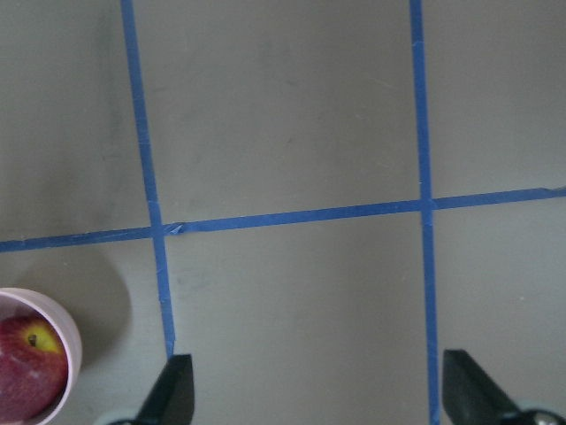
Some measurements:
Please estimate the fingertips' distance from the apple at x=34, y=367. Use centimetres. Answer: Around 25.4 centimetres
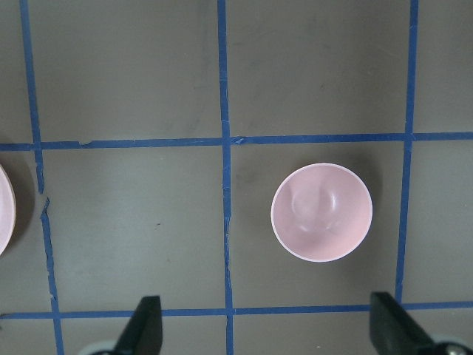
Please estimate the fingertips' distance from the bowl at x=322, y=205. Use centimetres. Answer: Around 30.4 centimetres
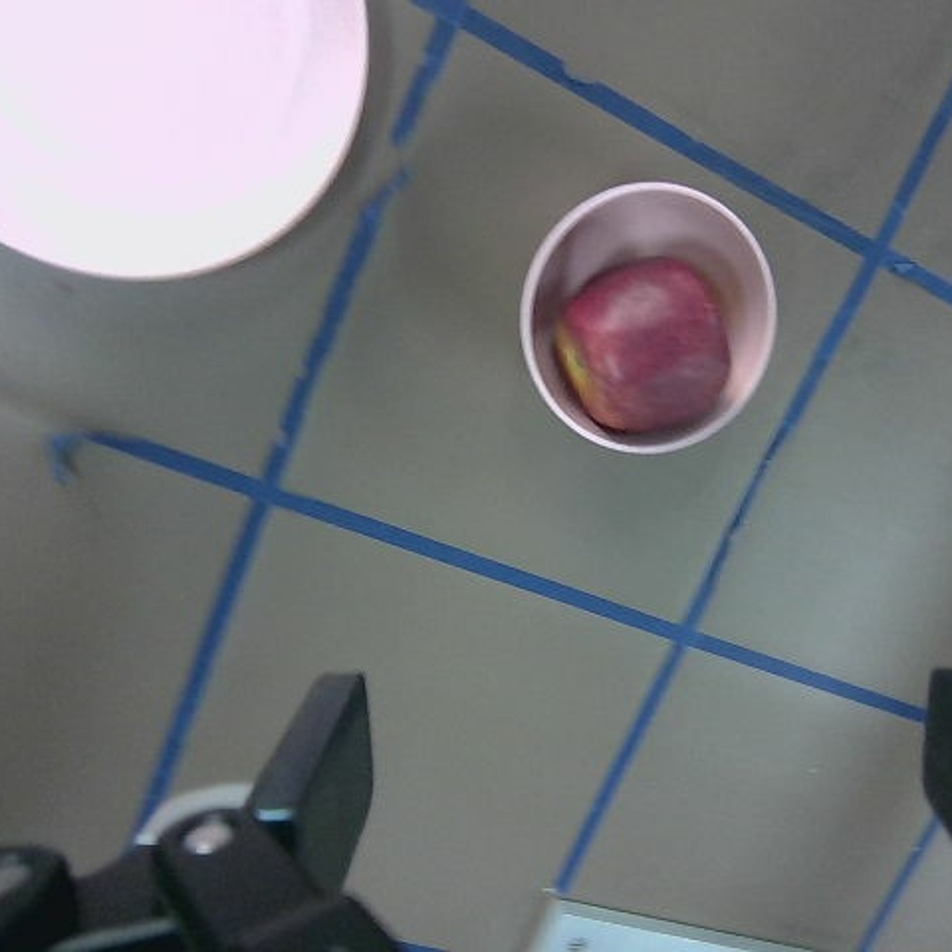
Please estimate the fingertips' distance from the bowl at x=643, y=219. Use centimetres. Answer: Around 32.8 centimetres
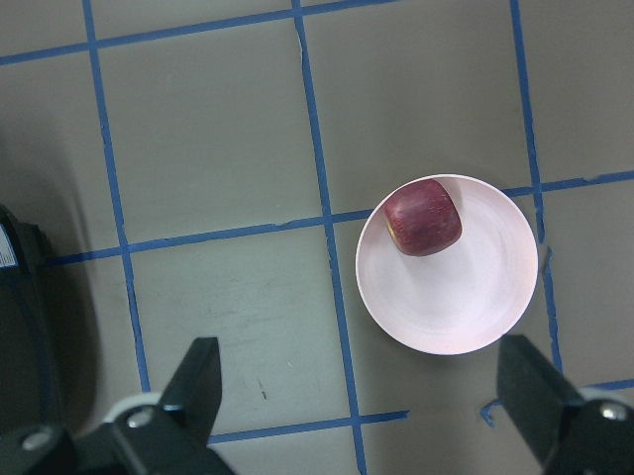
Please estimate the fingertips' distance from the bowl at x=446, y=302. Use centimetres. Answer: Around 38.8 centimetres
